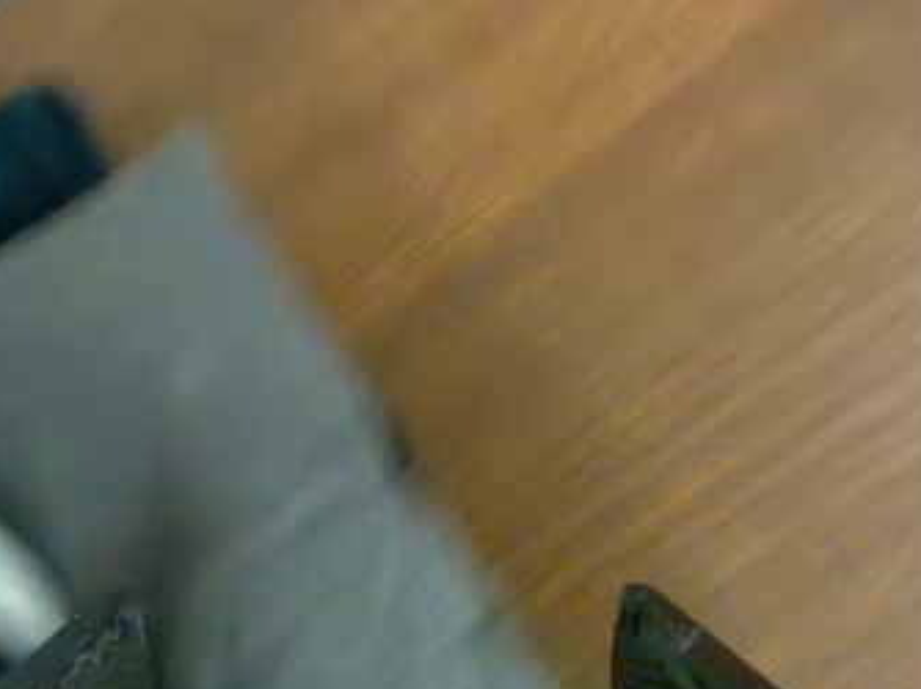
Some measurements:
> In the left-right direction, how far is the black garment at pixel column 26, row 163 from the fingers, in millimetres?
93 millimetres left
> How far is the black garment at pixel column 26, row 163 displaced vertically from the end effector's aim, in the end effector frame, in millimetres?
6 millimetres up
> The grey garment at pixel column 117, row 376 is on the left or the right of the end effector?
left
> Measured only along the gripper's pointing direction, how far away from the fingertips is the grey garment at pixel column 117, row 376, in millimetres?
approximately 74 millimetres
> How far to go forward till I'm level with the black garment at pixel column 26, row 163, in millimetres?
approximately 155 millimetres
